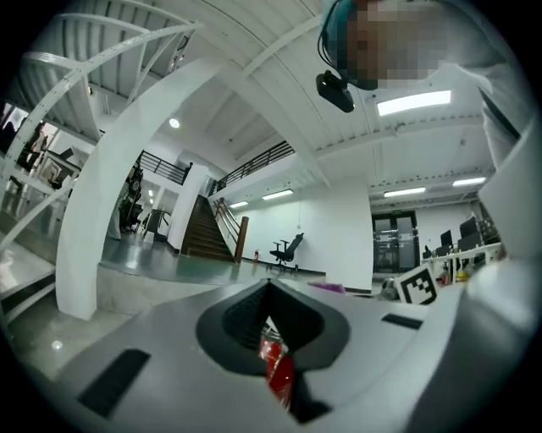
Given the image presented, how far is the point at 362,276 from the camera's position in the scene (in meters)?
2.231

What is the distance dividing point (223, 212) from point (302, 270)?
3364 millimetres

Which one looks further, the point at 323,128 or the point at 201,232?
the point at 201,232

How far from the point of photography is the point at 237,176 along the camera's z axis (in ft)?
17.261

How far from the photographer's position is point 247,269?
231.9 centimetres

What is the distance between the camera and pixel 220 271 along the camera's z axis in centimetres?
157.8

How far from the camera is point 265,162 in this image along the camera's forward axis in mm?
3891

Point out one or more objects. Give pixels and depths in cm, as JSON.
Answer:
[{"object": "extinguisher", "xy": [256, 255], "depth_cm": 421.0}]

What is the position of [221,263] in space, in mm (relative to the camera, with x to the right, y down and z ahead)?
(-918, 923, 2307)

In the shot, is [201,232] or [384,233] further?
[384,233]

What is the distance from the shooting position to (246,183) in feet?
12.946

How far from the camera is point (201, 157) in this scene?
6182 millimetres

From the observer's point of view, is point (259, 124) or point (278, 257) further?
point (259, 124)

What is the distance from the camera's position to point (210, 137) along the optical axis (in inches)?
234.69

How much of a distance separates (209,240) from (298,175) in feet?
9.783

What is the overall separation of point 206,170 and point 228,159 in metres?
4.985

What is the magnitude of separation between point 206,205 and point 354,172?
5.740 m

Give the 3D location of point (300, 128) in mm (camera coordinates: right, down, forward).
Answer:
(577, -1624, 2041)
